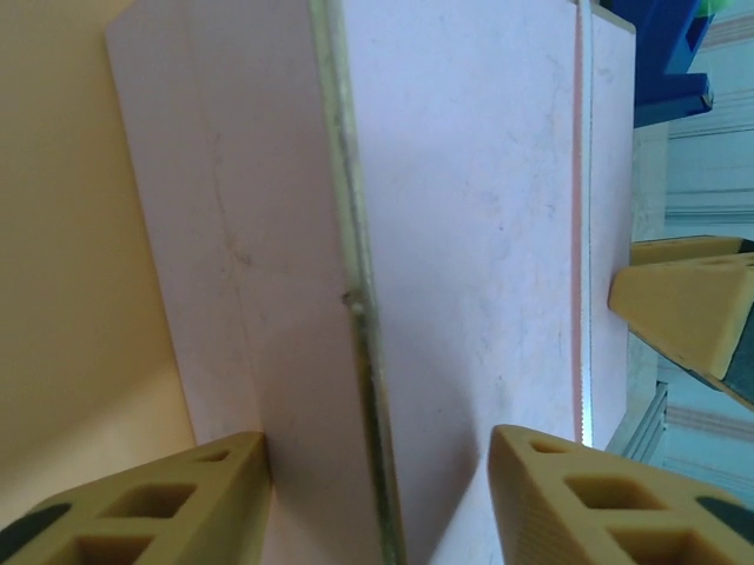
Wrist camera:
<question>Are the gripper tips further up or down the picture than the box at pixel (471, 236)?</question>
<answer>down</answer>
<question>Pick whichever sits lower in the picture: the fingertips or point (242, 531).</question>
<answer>point (242, 531)</answer>
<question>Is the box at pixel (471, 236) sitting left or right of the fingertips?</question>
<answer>right</answer>
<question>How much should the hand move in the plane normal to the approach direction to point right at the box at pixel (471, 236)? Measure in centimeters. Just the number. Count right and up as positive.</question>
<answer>1.8, 4.2</answer>
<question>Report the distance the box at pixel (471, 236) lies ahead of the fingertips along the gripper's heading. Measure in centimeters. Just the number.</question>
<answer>1.2</answer>
